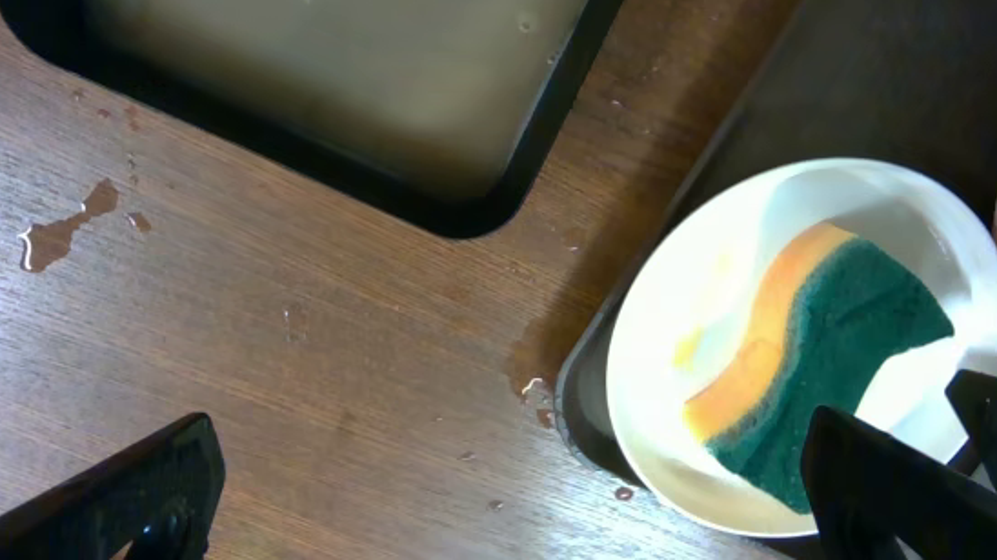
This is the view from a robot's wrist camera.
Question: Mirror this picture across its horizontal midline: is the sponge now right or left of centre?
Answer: right

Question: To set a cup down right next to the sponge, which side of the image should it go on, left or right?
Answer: right

